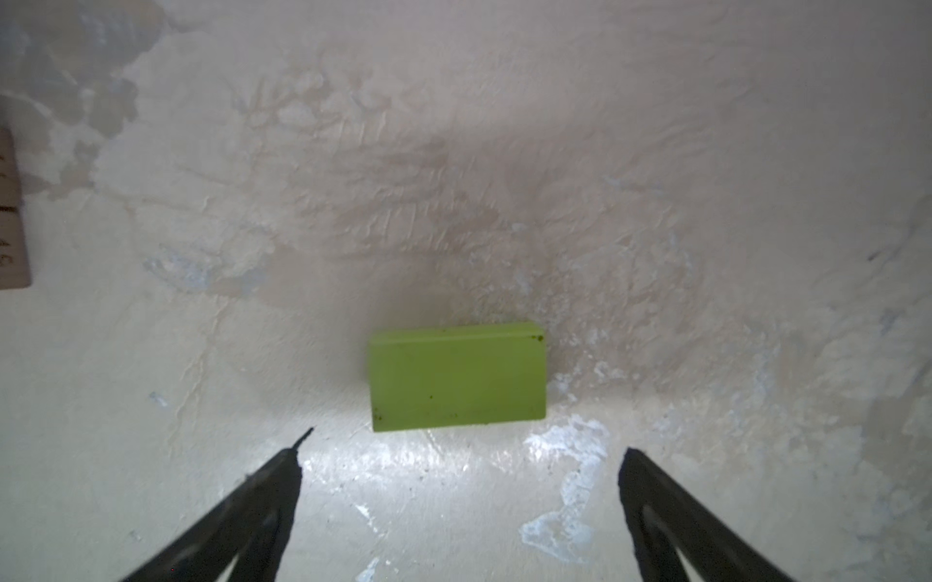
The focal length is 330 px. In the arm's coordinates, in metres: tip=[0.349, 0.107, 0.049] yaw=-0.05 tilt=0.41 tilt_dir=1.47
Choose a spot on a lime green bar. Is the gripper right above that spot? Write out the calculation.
Lime green bar: at (456, 378)
Where the gripper would land: (455, 418)
Error right in the picture ≈ 0.000 m
Error up in the picture ≈ 0.020 m
Picture right, in the arm's axes = (cos(yaw), sin(yaw)) = (cos(-0.05), sin(-0.05)) = (0.999, -0.050)
Picture up, in the arm's axes = (-sin(yaw), cos(yaw)) = (0.050, 0.999)
Move = error right × picture right + error up × picture up = 0.000 × (0.999, -0.050) + 0.020 × (0.050, 0.999) = (0.001, 0.020) m
New position = tip + move = (0.349, 0.107) + (0.001, 0.020) = (0.350, 0.127) m
Length of the move = √(0.001² + 0.020²) = 0.02002 m
Lined up (within 0.02 m)? 0.02002 ≥ 0.02, so no
